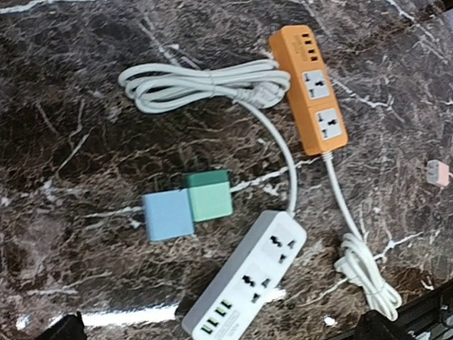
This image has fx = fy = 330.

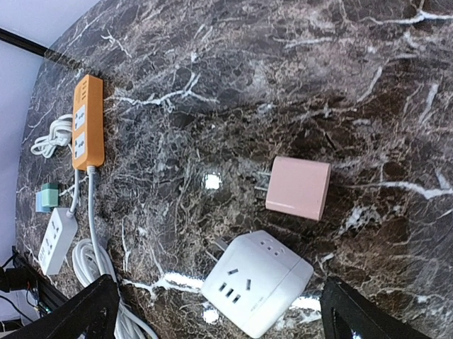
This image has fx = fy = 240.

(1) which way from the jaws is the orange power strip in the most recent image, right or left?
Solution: left
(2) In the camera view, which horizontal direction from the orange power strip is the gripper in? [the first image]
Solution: left
